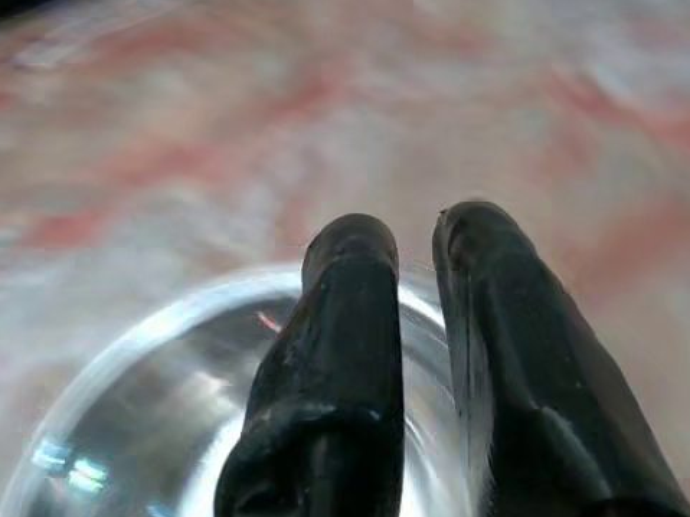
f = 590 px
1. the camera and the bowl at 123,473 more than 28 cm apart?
no
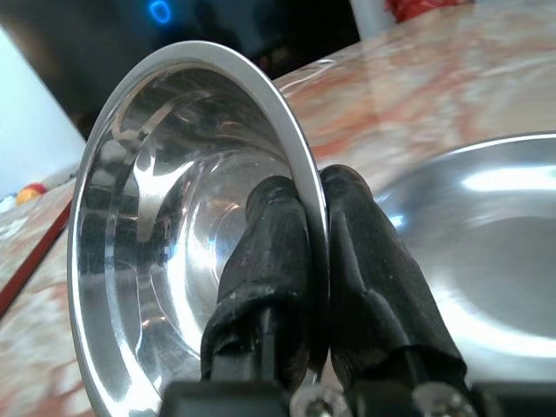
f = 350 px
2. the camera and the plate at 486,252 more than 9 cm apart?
yes
